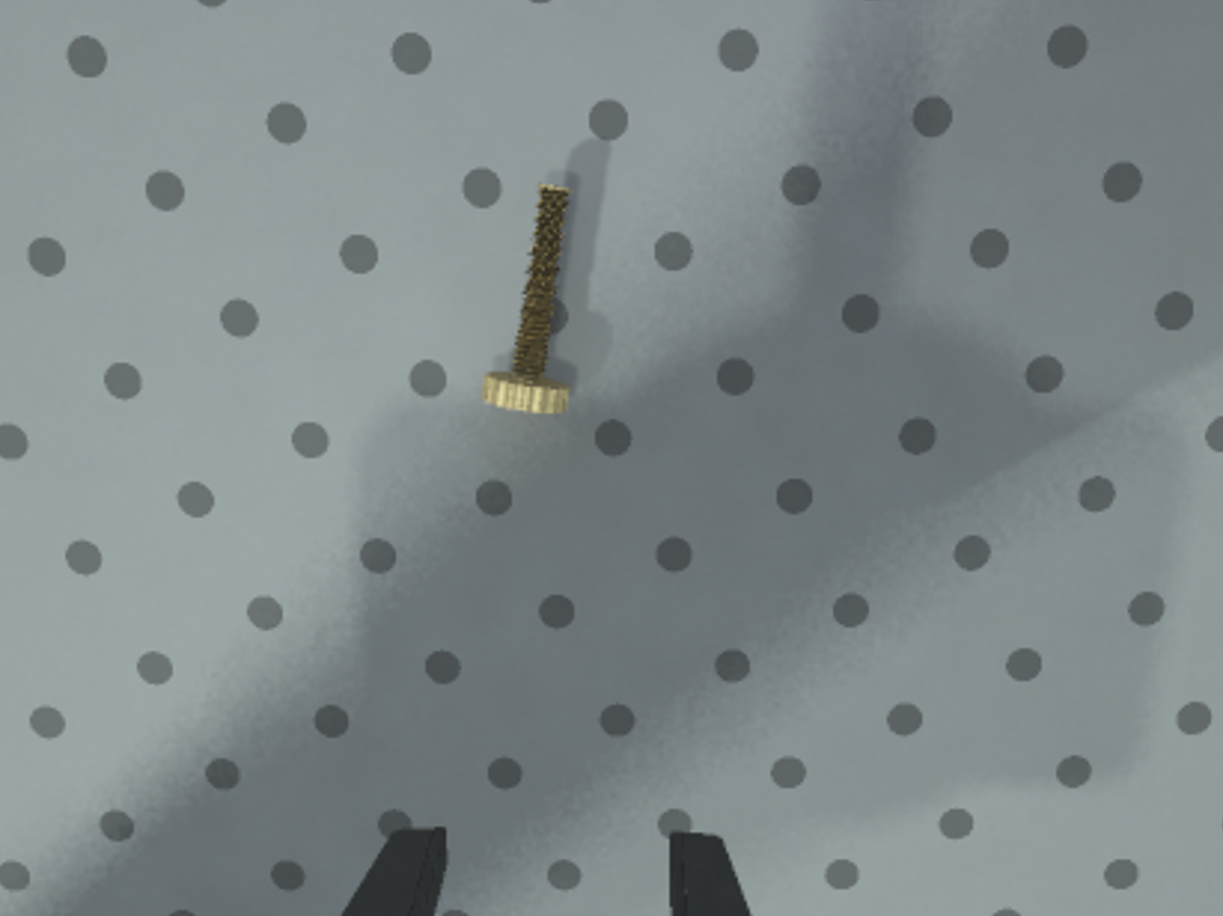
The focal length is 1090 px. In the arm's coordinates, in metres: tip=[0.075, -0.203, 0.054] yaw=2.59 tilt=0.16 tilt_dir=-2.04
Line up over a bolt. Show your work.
Bolt: pixel (537, 325)
Spot straight below the gripper: (583, 693)
Offset right in the picture ≈ -0.008 m
Offset up in the picture ≈ 0.068 m
Picture right, in the arm's axes = (cos(yaw), sin(yaw)) = (cos(2.59), sin(2.59)) = (-0.852, 0.524)
Picture up, in the arm's axes = (-sin(yaw), cos(yaw)) = (-0.524, -0.852)
Move = offset right * picture right + offset up * picture up = -0.008 * (-0.852, 0.524) + 0.068 * (-0.524, -0.852) = (-0.029, -0.062) m
Goal = tip + move = (0.075, -0.203) + (-0.029, -0.062) = (0.046, -0.265) m
Distance to move = sqrt((-0.029)^2 + (-0.062)^2) = 0.068 m
Lined up before the move (within 0.02 m)? 0.068 >= 0.02, so no
